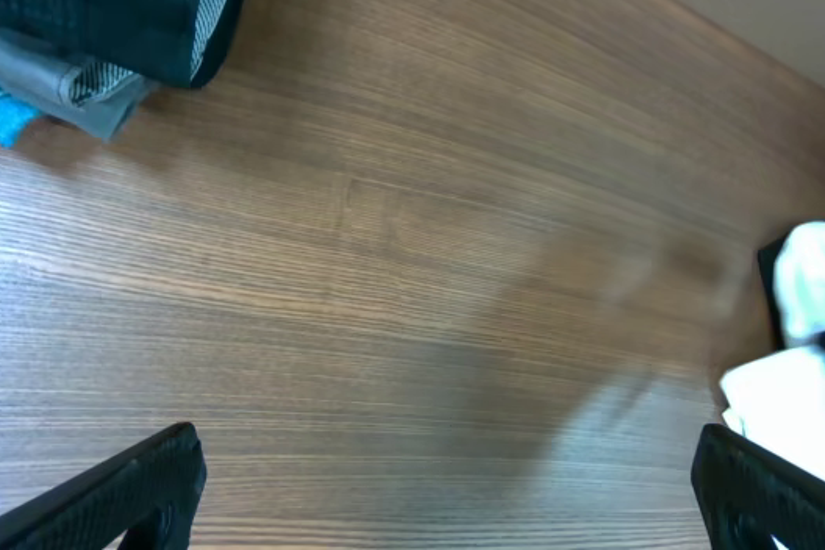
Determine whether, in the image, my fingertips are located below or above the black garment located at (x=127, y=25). below
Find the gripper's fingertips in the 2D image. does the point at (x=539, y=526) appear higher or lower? lower
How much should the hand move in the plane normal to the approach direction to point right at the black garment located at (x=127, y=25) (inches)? left by 5 inches, then up by 3 inches
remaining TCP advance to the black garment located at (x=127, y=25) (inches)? 6 inches
